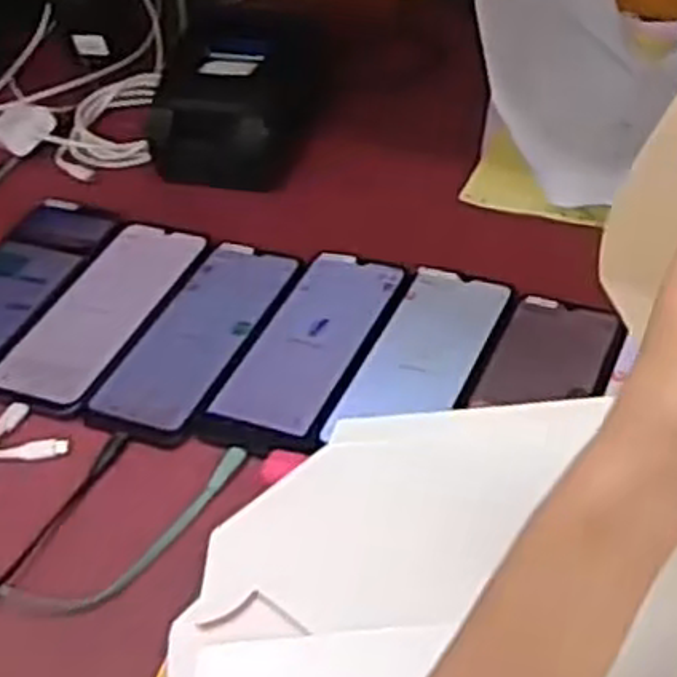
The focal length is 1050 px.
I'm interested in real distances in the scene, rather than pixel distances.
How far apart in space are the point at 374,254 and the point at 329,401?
0.443 feet

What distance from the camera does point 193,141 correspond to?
2.747ft

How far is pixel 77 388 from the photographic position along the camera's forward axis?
71.6 centimetres

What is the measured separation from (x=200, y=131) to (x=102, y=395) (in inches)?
9.32

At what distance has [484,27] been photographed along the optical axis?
70.6cm

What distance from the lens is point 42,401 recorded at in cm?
71.6

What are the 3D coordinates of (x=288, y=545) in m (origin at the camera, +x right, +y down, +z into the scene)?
(-0.024, 0.105, 0.571)

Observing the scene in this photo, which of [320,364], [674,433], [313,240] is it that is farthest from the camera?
[313,240]

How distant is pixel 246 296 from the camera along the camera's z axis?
0.743m

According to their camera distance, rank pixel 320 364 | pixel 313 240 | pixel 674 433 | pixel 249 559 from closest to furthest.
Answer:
pixel 674 433
pixel 249 559
pixel 320 364
pixel 313 240

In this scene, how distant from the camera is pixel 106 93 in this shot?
946mm

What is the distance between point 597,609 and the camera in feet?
1.068

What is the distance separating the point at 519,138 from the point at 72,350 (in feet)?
1.087

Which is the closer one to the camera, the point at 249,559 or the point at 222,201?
the point at 249,559

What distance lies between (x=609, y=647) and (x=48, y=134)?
71.9 centimetres

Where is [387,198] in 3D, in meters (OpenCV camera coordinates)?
(0.037, -0.106, 0.793)

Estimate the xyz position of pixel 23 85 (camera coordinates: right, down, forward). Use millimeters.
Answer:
(-289, -236, 1005)

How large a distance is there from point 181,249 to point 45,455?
0.579 ft

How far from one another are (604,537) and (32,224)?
0.647 m

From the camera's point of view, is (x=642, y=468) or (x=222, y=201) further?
(x=222, y=201)

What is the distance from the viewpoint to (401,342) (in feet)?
2.254

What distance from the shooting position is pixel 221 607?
0.550 m

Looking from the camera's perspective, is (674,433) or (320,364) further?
(320,364)
